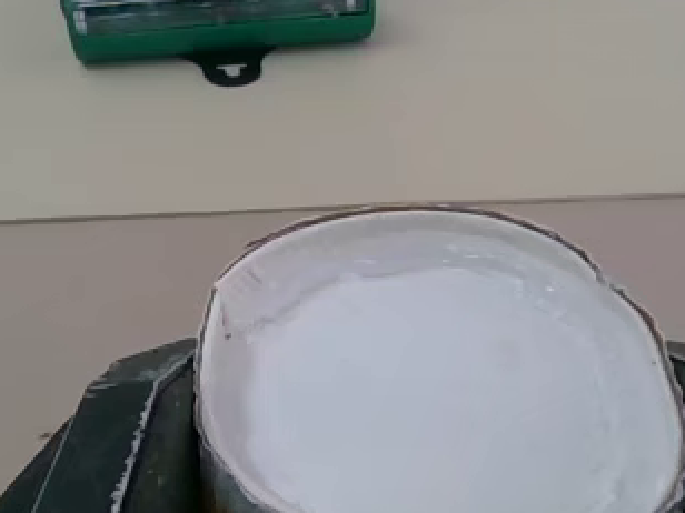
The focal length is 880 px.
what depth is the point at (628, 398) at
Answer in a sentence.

The distance from the camera to the point at (628, 398) is 8.6cm.

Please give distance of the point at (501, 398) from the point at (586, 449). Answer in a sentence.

The point at (586, 449) lies at a distance from the point at (501, 398) of about 1.1cm.

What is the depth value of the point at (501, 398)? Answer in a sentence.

Along the camera's viewing axis, the point at (501, 398) is 8.8cm out.

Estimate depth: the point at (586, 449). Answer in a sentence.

The photo places the point at (586, 449) at a depth of 8.1cm.

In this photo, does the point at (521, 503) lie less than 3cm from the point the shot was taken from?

no

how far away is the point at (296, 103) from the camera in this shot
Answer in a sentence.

The point at (296, 103) appears at a camera distance of 31.2cm.

